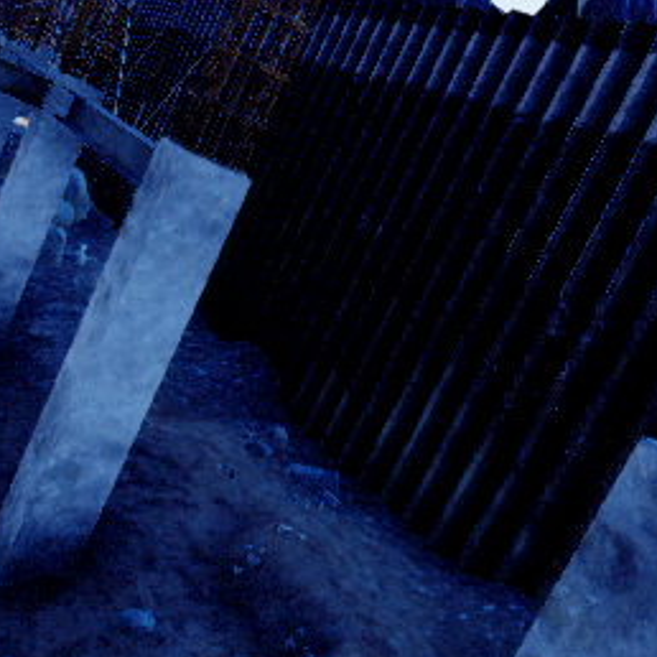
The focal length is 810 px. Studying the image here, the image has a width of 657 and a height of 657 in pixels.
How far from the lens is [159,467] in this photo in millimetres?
8916

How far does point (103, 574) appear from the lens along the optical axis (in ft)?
23.0

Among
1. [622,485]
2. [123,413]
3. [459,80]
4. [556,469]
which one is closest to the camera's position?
[622,485]

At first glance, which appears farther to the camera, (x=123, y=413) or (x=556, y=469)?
(x=556, y=469)

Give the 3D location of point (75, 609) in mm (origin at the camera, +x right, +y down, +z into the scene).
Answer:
(-2050, 2268, 6528)

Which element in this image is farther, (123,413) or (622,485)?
(123,413)

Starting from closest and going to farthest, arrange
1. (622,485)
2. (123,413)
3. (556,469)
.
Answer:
(622,485) < (123,413) < (556,469)

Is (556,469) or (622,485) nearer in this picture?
(622,485)

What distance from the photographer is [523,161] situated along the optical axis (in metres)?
9.58

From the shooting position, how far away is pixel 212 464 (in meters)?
9.15

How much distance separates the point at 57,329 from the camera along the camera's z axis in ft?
41.0

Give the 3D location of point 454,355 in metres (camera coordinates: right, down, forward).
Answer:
(1.46, 0.31, 9.58)

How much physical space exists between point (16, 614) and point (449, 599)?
382 cm

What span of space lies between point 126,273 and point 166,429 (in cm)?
379

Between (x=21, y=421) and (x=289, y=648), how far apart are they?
15.8ft

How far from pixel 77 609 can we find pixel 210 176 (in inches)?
143

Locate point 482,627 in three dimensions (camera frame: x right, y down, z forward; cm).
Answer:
(135, 264, 728)

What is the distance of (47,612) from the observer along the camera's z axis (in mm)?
6451

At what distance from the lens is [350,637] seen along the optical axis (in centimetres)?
652

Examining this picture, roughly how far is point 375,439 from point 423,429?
100cm

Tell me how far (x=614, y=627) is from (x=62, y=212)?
17.6 metres

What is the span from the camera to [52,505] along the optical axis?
6.65 meters

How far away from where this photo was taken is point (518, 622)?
744 centimetres
